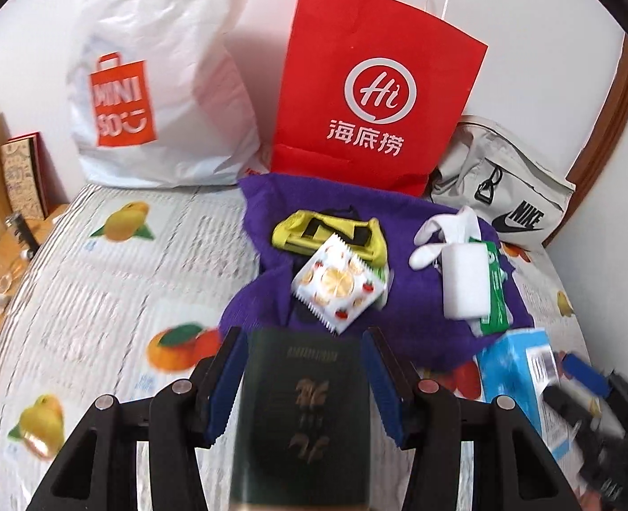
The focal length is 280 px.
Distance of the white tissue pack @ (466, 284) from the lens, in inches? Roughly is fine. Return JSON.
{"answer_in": 10}
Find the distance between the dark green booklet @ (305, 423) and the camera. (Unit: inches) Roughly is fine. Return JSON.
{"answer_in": 5}
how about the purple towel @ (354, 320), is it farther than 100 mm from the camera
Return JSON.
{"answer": true}
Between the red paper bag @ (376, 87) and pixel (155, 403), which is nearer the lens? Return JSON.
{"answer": "pixel (155, 403)"}
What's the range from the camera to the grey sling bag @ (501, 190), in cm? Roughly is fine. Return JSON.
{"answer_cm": 35}
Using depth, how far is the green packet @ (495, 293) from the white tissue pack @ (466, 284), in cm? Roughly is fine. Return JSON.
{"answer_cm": 8}
